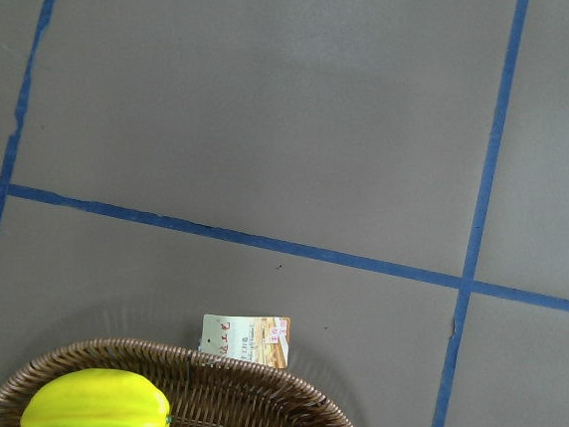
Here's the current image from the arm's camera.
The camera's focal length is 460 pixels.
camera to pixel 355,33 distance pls roughly 400 millimeters
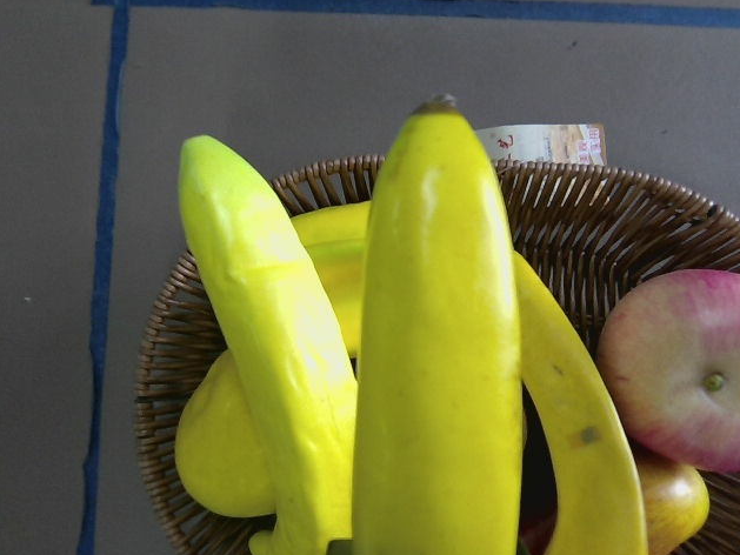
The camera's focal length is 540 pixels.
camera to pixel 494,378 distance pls roughly 89 millimeters
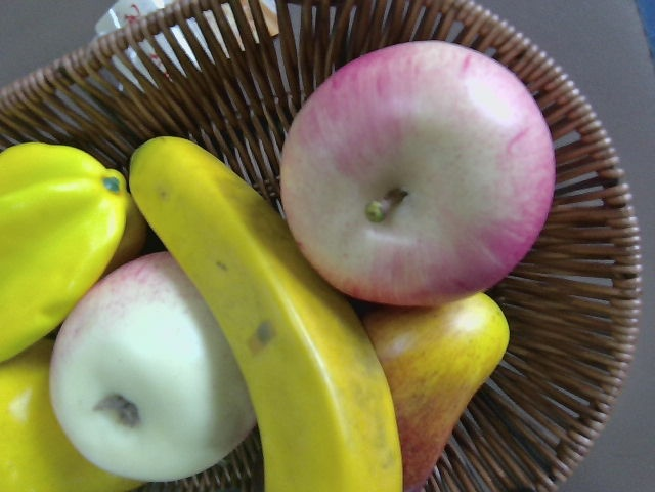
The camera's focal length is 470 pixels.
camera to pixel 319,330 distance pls roughly 136 millimeters
